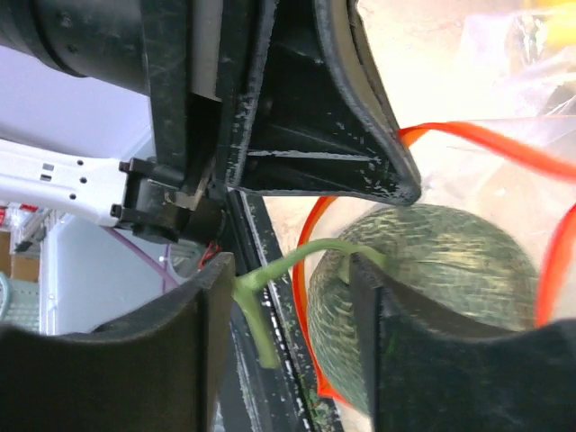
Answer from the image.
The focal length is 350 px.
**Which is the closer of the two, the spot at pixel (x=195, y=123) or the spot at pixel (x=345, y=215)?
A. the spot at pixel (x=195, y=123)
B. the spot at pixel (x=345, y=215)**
A.

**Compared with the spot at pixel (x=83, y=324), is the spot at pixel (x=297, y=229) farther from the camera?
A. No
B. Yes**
A.

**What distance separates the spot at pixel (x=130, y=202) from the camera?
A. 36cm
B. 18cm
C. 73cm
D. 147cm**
A.

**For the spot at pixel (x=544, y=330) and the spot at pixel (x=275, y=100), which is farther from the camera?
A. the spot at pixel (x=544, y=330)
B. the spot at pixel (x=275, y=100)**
B.

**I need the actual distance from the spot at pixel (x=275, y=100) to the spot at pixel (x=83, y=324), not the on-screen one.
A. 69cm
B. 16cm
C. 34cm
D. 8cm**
A.

